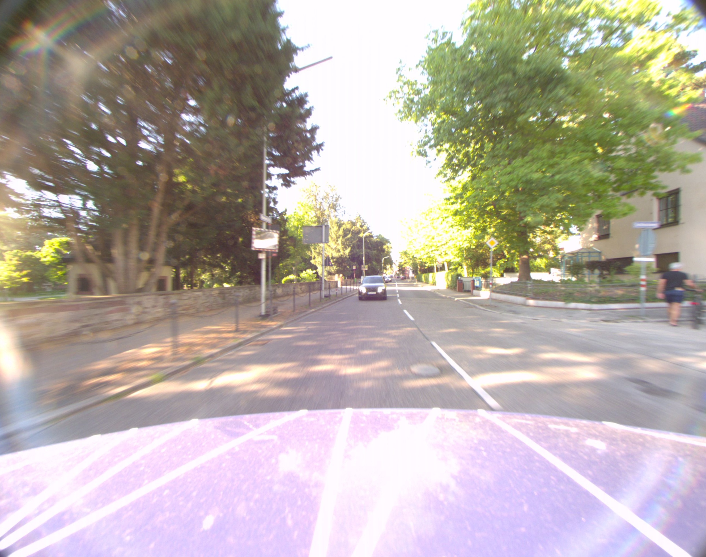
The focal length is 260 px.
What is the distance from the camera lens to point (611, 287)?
39.0 feet

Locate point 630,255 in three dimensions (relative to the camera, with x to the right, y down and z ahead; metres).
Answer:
(16.88, -1.41, 15.99)

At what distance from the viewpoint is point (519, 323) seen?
29.0 feet

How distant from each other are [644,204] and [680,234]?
292 centimetres

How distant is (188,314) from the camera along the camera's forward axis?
9434 millimetres

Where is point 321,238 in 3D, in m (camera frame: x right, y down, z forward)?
(-2.15, -2.70, 17.14)

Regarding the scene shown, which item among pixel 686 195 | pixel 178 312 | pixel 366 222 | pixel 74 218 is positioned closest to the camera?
pixel 74 218

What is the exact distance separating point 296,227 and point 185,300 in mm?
16394

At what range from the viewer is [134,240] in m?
8.29

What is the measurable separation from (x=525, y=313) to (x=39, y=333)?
49.1 feet

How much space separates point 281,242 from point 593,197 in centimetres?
1771

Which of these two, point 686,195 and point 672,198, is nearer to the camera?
point 686,195

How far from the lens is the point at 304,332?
7.82 metres

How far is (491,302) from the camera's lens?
47.9ft

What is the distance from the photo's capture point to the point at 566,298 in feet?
36.0

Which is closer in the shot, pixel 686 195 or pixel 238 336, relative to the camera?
pixel 238 336

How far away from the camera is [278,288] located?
16609 millimetres

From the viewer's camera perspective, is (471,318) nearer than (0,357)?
No

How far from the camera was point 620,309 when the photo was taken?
391 inches

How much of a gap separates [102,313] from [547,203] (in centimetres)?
1425

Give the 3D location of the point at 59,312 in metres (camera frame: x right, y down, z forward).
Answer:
(-6.77, 0.79, 5.82)

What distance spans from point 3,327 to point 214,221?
7093 mm

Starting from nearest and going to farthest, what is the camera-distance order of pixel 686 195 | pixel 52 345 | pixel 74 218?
pixel 52 345
pixel 74 218
pixel 686 195
